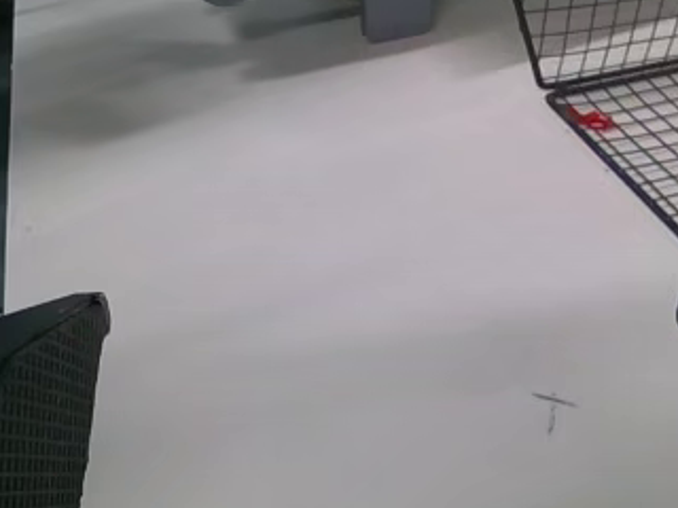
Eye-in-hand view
Along the camera's viewing axis, point 278,34 is 518 millimeters out.
The depth at point 301,310 is 322 millimeters.
Point 626,183 appears at a camera distance of 373 millimeters.
Point 344,343 appears at a camera distance of 305 millimeters.
